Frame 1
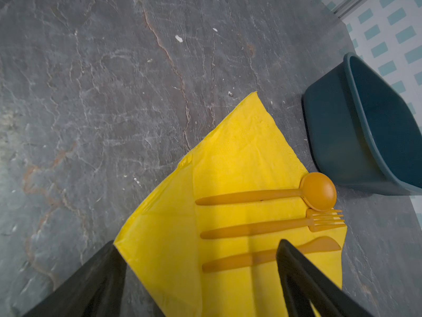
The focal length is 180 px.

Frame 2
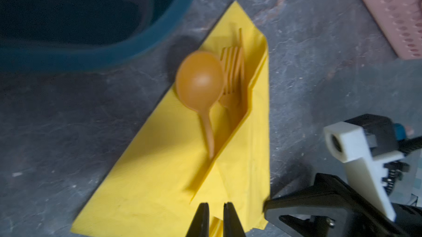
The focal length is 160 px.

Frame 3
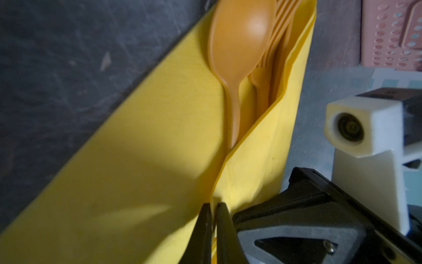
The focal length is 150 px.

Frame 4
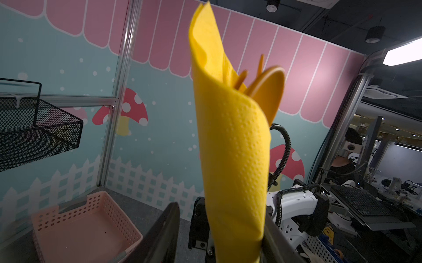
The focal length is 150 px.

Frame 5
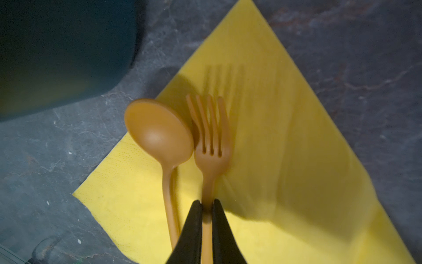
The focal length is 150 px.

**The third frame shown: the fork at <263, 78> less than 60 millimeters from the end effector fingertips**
No

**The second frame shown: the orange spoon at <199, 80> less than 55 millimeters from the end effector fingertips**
No

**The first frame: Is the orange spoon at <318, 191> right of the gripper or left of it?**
Right

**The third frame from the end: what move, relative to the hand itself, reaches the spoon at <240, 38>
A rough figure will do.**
Right 13 millimeters, up 91 millimeters, forward 20 millimeters

